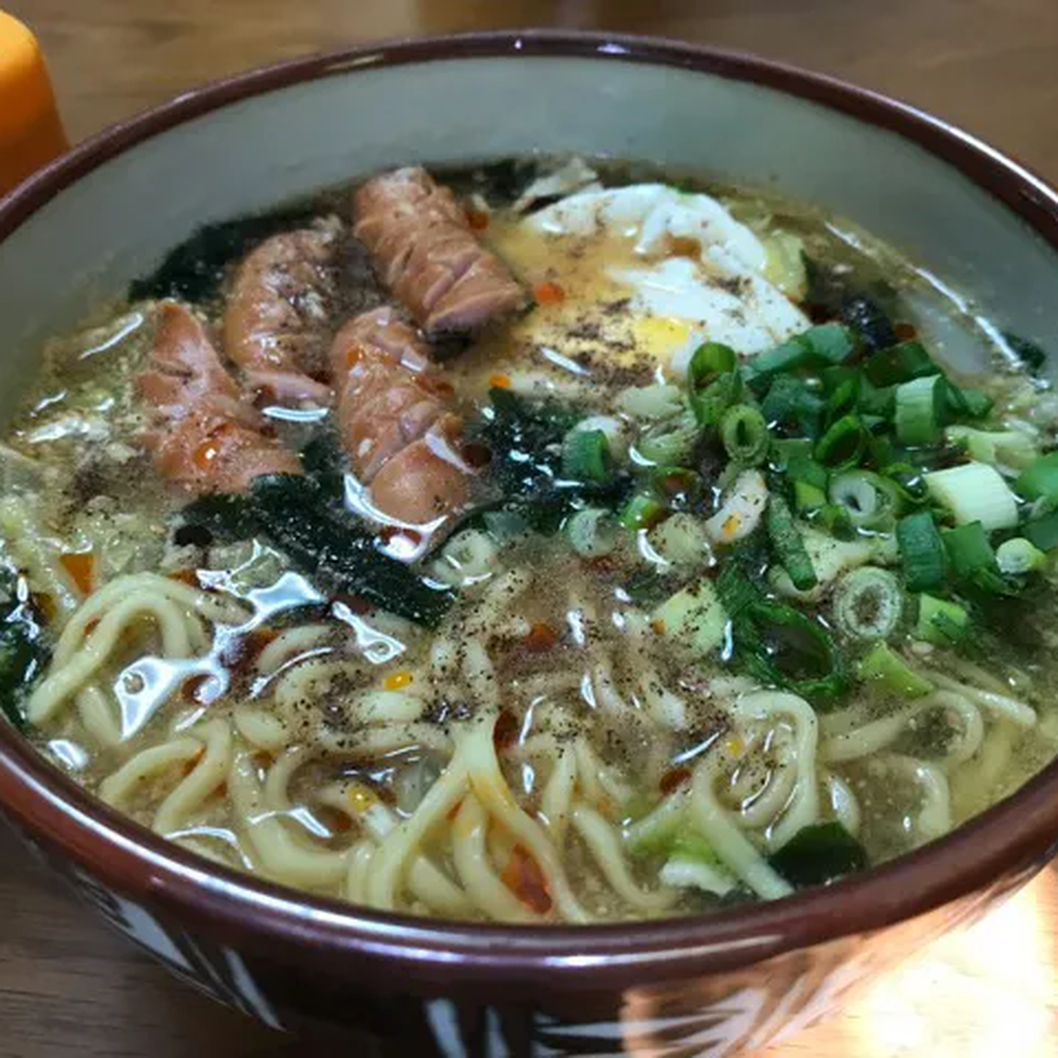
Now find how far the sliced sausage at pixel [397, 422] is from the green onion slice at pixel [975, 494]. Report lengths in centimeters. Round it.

The distance is about 9 cm.

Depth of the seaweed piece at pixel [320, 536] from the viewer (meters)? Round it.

Approximately 0.30 m.

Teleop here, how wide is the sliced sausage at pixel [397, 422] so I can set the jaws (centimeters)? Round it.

Somewhere near 2 cm.

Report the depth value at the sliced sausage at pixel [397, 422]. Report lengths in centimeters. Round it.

Approximately 31 cm.

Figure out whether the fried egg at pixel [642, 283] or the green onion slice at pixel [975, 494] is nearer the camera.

That's the green onion slice.

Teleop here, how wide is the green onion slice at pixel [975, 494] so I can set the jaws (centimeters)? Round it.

Approximately 1 cm.

